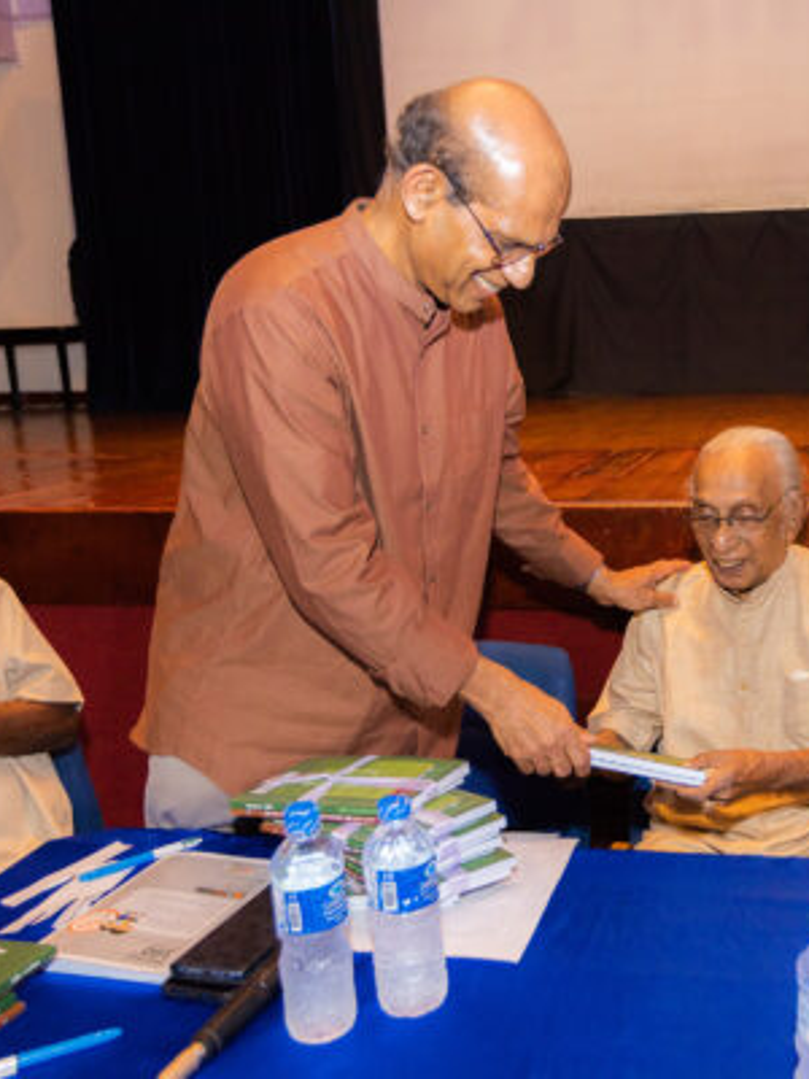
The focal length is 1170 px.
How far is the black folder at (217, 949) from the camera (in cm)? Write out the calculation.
Endpoints: (164, 990), (272, 900)
Actual span ≈ 16.1 cm
Apparent span = sqrt((272 - 164)^2 + (990 - 900)^2) = 141 px
Depth = focal length * actual span / apparent span = 1170 * 16.1 / 141 = 133.6 cm
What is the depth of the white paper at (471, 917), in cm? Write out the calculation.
Endpoints: (352, 899), (544, 913)
Actual span ≈ 24.0 cm
Apparent span = sqrt((544 - 352)^2 + (913 - 899)^2) = 193 px
Depth = focal length * actual span / apparent span = 1170 * 24.0 / 193 = 145.5 cm
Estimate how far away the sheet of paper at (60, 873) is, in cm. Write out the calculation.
Endpoints: (4, 906), (127, 843)
Actual span ≈ 19.5 cm
Apparent span = sqrt((127 - 4)^2 + (906 - 843)^2) = 138 px
Depth = focal length * actual span / apparent span = 1170 * 19.5 / 138 = 165.3 cm
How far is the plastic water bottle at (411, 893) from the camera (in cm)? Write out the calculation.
Endpoints: (392, 795), (412, 1019)
Actual span ≈ 24.7 cm
Apparent span = sqrt((412 - 392)^2 + (1019 - 795)^2) = 225 px
Depth = focal length * actual span / apparent span = 1170 * 24.7 / 225 = 128.4 cm
